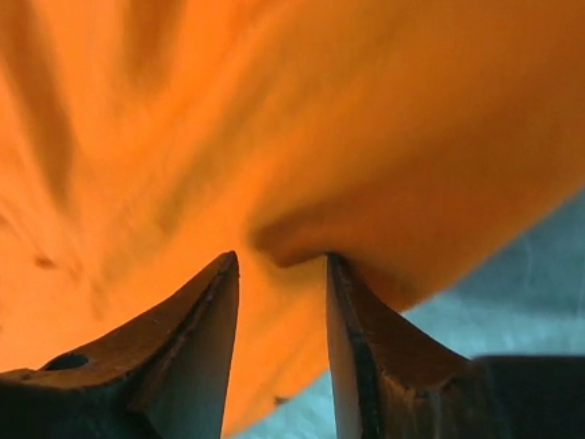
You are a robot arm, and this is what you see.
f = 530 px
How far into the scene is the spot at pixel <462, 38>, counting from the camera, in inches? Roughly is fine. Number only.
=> 4
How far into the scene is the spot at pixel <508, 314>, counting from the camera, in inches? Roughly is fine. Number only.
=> 5
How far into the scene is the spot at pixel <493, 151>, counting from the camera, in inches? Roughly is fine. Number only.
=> 5
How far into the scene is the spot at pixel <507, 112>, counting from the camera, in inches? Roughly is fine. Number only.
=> 4
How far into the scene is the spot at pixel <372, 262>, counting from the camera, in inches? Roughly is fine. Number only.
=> 6
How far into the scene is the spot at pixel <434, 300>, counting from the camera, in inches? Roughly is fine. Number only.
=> 6
